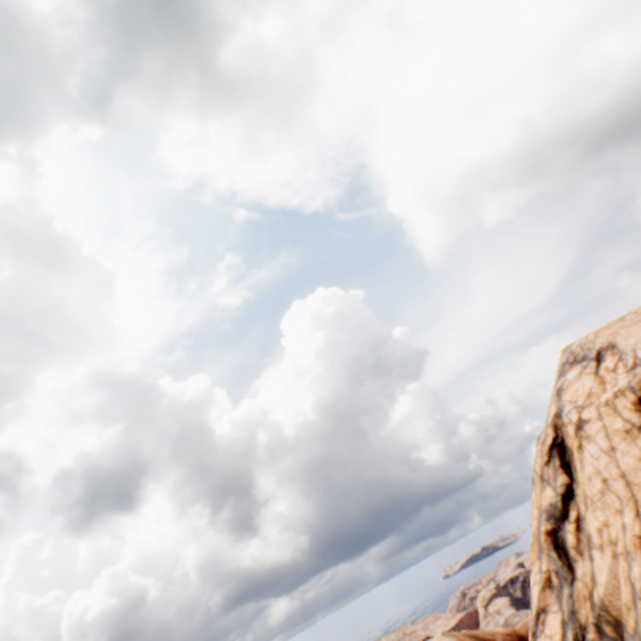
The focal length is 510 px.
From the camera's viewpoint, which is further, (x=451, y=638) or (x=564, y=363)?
(x=451, y=638)

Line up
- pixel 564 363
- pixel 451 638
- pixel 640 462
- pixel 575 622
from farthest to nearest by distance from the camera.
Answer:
pixel 451 638, pixel 564 363, pixel 575 622, pixel 640 462

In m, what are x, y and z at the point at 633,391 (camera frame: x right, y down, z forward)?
(7.05, 1.56, 12.77)

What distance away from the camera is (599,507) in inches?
544

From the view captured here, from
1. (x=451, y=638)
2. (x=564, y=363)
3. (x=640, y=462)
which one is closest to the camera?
(x=640, y=462)

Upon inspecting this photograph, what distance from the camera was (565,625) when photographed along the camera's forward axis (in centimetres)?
1489

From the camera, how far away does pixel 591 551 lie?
557 inches

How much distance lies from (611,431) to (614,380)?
1.29m

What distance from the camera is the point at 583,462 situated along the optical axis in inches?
569

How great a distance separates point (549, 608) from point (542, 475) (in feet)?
11.8

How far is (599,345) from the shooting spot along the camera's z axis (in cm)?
1506

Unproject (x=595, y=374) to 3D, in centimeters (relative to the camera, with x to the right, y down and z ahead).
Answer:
(717, 135, 1466)

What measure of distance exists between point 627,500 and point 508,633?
13.4 m

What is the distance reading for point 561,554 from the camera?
15.2 meters

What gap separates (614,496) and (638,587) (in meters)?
1.90

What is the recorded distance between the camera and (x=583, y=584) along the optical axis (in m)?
14.3

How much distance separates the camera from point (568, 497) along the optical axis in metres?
15.3

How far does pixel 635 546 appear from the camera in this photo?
480 inches

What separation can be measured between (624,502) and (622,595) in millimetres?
2109

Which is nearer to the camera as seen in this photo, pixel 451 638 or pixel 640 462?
pixel 640 462

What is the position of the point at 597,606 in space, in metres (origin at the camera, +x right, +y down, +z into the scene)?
(6.45, 6.77, 13.49)

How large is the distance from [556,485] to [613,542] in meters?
2.57
